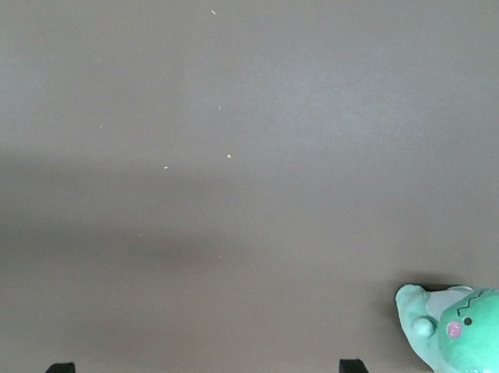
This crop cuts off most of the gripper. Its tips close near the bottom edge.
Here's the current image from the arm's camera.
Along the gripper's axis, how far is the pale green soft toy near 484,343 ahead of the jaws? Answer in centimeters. Approx. 26 centimeters.
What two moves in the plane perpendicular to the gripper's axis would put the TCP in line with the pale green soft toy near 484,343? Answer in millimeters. The gripper should go 254 millimeters right and 105 millimeters down.
